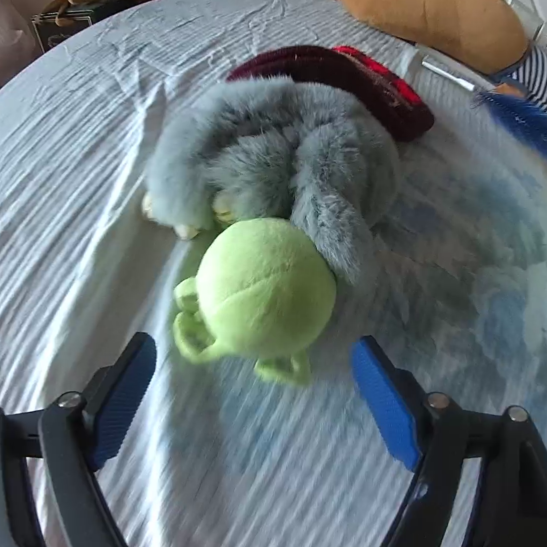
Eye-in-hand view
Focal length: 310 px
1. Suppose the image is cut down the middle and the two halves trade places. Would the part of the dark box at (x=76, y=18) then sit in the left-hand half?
no
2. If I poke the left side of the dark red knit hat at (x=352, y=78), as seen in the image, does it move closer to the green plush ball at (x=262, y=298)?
no
